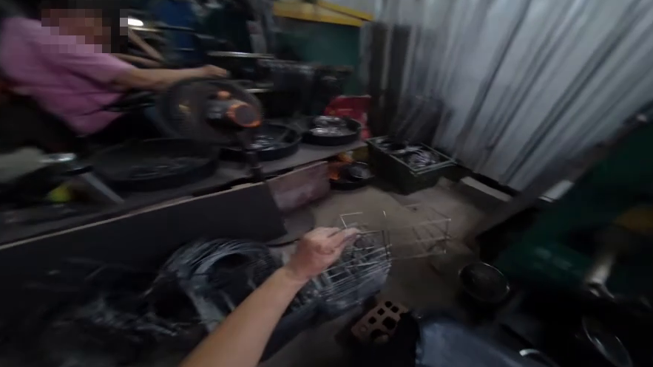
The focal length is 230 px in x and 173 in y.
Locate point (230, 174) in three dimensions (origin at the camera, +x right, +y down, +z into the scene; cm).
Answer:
(-36.7, -4.4, 114.2)

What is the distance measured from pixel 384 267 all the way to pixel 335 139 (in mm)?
1014

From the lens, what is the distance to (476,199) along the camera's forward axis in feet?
4.326

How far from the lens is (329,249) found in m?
0.346

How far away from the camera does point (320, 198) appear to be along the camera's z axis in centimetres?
150.0

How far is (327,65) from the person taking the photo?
136.7cm

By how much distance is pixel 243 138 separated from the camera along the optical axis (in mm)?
979

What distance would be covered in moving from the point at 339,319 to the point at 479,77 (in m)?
1.642

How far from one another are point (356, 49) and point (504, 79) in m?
0.859

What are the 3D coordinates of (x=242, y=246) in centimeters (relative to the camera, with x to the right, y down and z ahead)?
(-32.7, 35.7, 112.7)

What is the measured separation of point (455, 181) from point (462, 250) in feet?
2.350

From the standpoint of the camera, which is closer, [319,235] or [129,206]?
[319,235]

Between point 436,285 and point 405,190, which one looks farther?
point 405,190

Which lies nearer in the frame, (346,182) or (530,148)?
(530,148)

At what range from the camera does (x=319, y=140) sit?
1.410 meters

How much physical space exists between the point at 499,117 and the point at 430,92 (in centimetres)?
50.4

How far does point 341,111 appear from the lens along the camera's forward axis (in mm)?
1503

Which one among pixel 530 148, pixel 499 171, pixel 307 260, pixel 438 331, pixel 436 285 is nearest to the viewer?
pixel 307 260

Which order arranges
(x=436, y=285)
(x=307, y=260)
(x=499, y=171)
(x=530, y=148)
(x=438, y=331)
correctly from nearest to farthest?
1. (x=307, y=260)
2. (x=438, y=331)
3. (x=436, y=285)
4. (x=530, y=148)
5. (x=499, y=171)

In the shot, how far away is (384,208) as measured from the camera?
1.410m

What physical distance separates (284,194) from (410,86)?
1.228 m

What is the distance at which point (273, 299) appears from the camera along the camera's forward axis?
13.71 inches

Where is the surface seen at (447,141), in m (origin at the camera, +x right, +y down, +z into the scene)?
(0.820, -0.392, 1.469)
